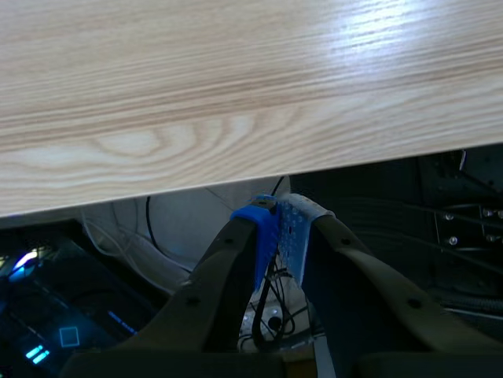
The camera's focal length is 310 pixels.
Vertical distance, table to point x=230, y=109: 0 mm
